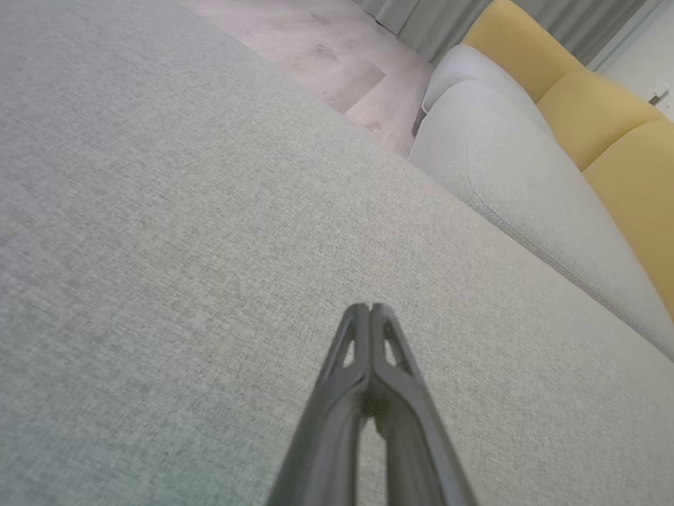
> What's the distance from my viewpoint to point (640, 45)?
about 2.5 m
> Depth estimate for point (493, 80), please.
about 1.7 m
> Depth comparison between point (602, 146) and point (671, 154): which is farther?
point (602, 146)
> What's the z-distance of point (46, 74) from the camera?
about 0.2 m
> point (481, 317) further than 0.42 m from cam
no
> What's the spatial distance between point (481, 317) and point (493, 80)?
about 1.7 m
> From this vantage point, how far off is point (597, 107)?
about 1.7 m
